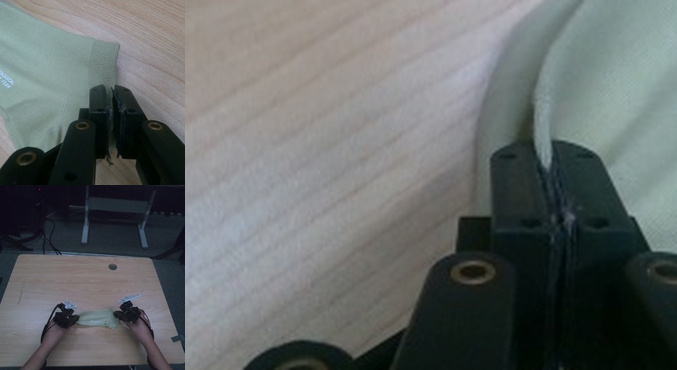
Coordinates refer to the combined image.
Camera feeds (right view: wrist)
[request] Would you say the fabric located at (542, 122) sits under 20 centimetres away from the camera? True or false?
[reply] true
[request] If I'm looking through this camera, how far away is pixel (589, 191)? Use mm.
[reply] 83
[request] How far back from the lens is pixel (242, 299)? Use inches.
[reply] 4.3
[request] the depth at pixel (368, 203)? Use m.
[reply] 0.118
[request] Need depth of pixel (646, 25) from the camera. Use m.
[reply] 0.120
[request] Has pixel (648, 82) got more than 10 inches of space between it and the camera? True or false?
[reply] false
